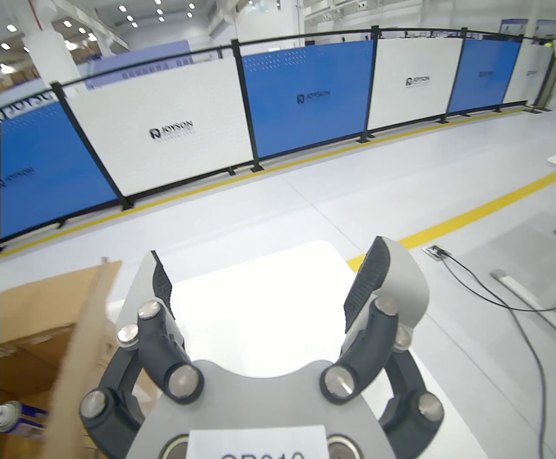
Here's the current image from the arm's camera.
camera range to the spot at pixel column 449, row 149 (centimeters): 216
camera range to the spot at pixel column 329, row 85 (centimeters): 216
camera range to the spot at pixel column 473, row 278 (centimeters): 107
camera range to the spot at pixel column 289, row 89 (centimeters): 207
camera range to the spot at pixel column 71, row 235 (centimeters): 190
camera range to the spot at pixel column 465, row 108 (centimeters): 280
